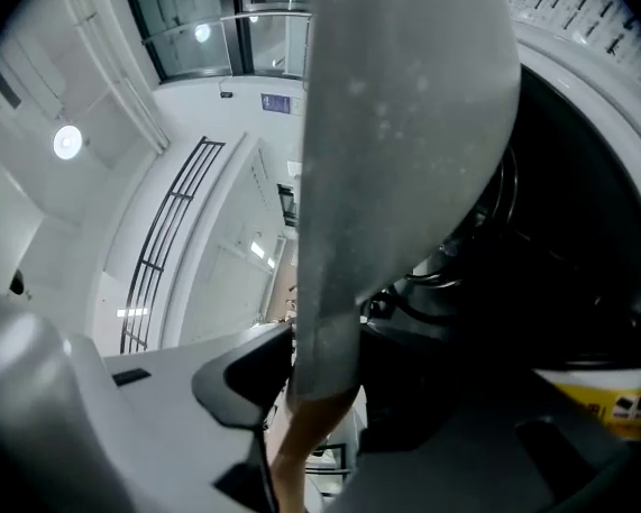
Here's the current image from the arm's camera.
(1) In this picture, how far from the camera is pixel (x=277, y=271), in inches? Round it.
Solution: About 198 in from the camera.
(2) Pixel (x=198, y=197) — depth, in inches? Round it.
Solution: Somewhere near 88 in.
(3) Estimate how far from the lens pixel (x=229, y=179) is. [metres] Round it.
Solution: It's 2.42 m away.
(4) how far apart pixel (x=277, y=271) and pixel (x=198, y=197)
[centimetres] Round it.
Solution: Roughly 316 cm.
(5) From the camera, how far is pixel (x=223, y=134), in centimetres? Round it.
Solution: 259 cm.
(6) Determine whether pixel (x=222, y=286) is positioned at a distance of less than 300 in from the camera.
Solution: Yes.
